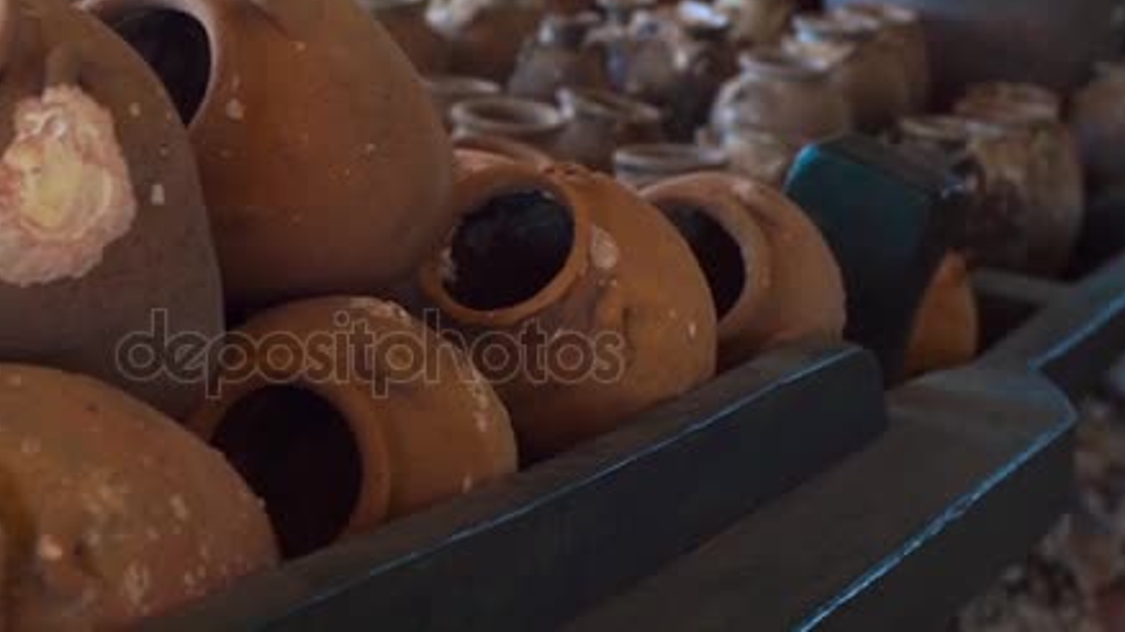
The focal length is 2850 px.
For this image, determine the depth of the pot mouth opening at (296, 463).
The pot mouth opening at (296, 463) sits about 1.47 m away.
